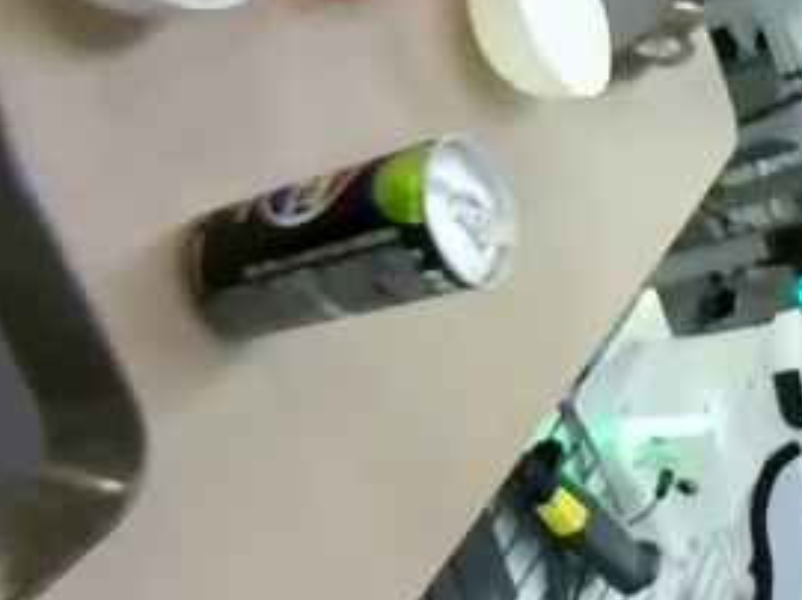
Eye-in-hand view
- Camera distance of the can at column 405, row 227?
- Around 350 millimeters.
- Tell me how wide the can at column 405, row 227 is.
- Around 51 millimeters across.
